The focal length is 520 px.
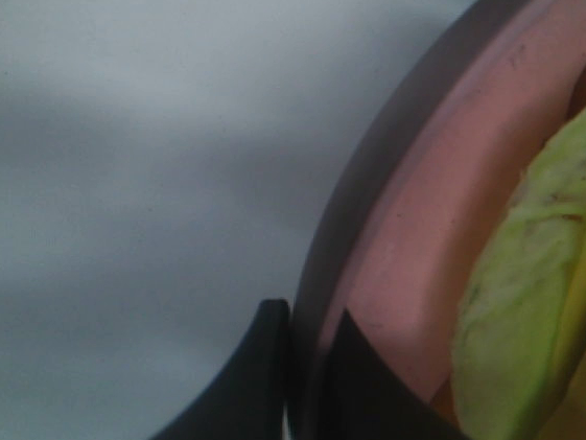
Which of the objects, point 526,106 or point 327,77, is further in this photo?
point 327,77

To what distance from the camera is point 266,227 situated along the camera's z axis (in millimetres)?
255

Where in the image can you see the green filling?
[526,317]

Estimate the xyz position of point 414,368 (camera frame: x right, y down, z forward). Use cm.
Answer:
(2.9, 3.6, 12.7)

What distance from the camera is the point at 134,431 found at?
0.271m

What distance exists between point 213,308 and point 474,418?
0.531ft

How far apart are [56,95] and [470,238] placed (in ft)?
0.525

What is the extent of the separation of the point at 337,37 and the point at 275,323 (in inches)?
6.54

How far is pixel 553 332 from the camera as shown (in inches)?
4.38

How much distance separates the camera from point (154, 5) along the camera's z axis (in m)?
0.197

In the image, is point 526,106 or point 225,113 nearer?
point 526,106

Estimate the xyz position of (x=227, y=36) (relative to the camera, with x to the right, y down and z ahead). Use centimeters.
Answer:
(-2.7, -7.5, 21.2)

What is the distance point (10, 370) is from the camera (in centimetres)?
23.3

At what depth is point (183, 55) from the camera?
0.209 meters

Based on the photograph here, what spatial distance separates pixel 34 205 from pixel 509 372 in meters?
0.181

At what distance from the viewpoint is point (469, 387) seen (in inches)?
4.74

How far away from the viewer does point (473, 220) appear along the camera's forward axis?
0.375 ft

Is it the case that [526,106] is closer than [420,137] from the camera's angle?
No
